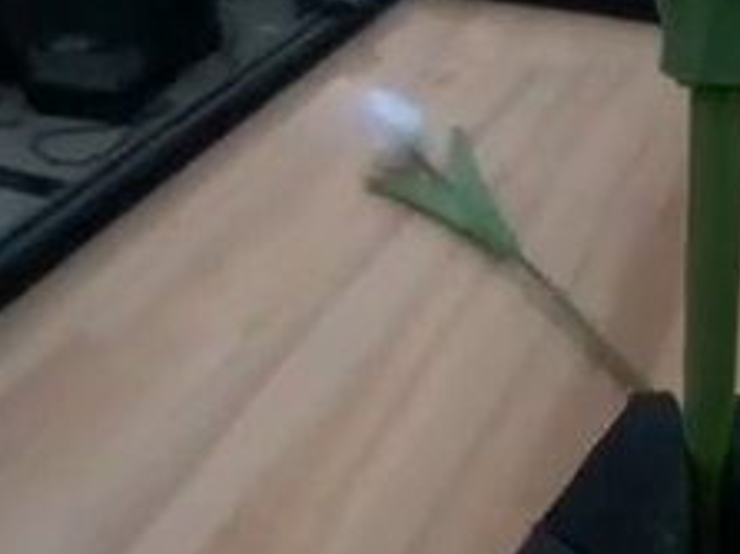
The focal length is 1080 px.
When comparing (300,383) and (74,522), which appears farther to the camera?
(300,383)

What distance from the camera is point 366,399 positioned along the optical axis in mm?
437

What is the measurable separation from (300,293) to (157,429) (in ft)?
0.310

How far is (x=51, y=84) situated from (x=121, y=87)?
0.481ft

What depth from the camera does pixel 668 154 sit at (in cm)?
57.3

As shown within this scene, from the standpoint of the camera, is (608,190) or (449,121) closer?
(608,190)

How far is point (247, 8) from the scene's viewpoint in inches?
116.33

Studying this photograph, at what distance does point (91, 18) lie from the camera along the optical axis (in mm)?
2453

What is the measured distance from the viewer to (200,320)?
490 millimetres

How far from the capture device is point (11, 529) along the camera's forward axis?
40.2 centimetres

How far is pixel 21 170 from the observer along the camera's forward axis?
7.639ft

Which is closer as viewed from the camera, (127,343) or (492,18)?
(127,343)

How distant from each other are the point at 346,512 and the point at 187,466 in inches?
2.58

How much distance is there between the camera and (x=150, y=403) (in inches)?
17.71

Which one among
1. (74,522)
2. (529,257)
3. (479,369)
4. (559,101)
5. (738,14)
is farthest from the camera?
(559,101)

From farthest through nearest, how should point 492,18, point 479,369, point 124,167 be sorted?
1. point 492,18
2. point 124,167
3. point 479,369

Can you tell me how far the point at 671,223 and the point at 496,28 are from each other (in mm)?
266

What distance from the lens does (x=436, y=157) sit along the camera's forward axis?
0.588 m

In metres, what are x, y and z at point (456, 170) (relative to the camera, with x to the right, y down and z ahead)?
(0.047, -0.056, 0.571)

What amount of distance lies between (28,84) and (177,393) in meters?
2.270

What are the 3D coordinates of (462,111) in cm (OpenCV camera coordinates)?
(5.6, -9.7, 63.2)

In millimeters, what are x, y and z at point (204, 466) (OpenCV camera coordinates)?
(-58, 69, 416)

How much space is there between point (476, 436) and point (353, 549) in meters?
0.066
